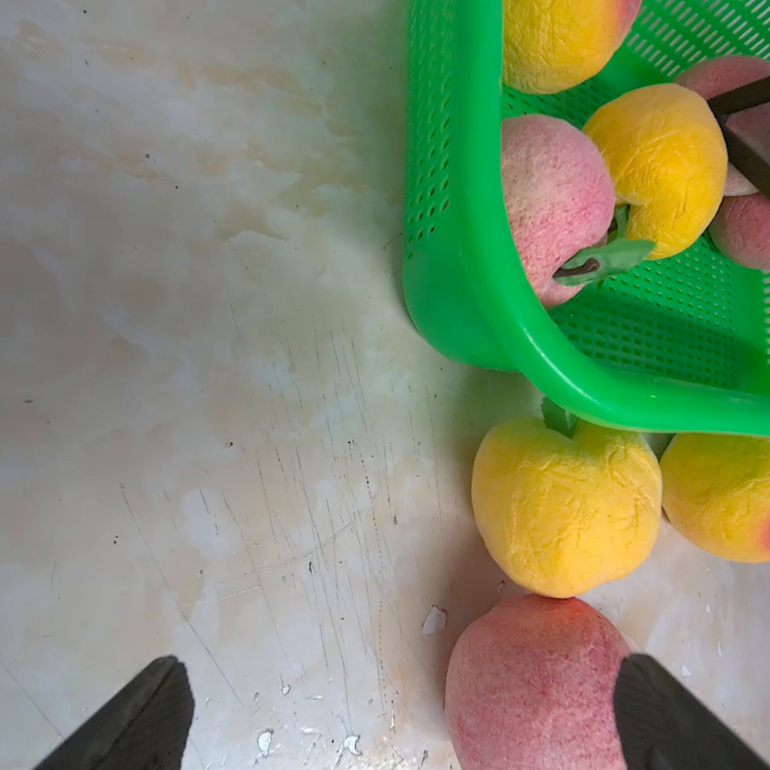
Question: Is the claim 'the green basket at <702, 344> is not on the right side of the photo' correct?
Answer: No.

Question: If the robot turns its camera a little to the right, does the green basket at <702, 344> move toward the middle of the view?
Answer: Yes.

Question: Which direction, left or right, do you sweep the wrinkled yellow-orange peach at <564, 497> to get it closer to the gripper, as the camera sees it?
Answer: Left.

Question: If the pink-blushed toy peach at <535, 662> were moved to the opposite side of the gripper, would it then be to the right of the gripper from the camera's view?
Answer: No.

